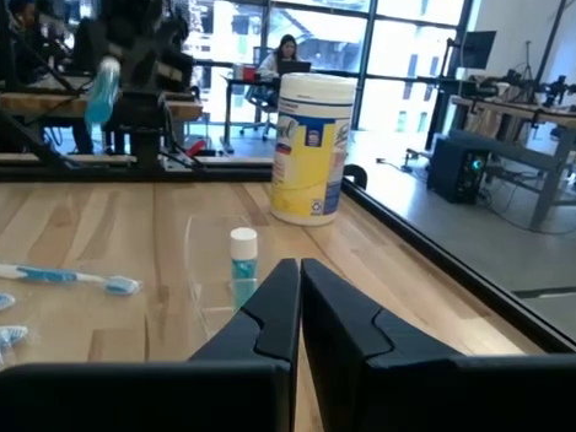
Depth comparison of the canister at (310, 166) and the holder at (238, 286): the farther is the canister.
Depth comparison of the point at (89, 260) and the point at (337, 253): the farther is the point at (337, 253).
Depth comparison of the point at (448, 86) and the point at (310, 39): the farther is the point at (310, 39).
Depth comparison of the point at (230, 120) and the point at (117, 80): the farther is the point at (230, 120).
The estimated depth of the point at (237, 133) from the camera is 4.43 m.
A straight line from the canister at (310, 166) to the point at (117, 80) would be 0.27 m long.
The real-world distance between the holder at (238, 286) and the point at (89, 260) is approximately 0.20 m.
